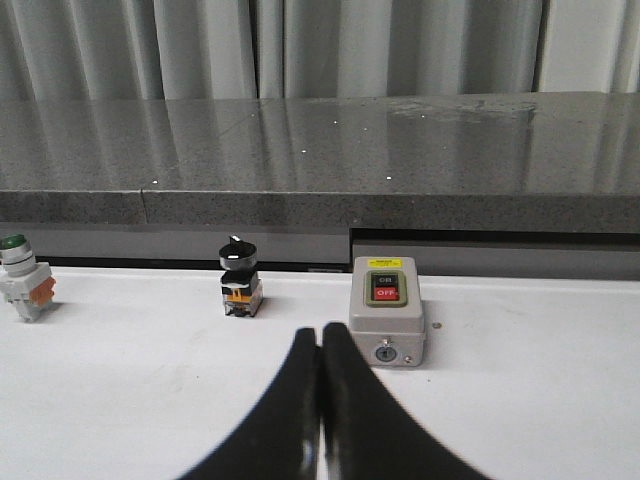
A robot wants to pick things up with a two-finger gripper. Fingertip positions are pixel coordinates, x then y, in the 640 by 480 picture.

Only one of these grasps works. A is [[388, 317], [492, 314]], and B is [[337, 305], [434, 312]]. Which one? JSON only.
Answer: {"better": "B", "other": "finger_hits_object"}

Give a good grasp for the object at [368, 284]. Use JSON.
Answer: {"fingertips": [[340, 311], [430, 313]]}

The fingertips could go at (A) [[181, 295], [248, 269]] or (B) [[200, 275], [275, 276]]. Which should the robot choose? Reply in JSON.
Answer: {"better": "B", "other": "finger_hits_object"}

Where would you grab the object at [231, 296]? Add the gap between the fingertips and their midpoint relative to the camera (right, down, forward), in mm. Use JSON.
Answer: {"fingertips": [[209, 277], [269, 269]], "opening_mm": 56, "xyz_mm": [-73, 42, 467]}

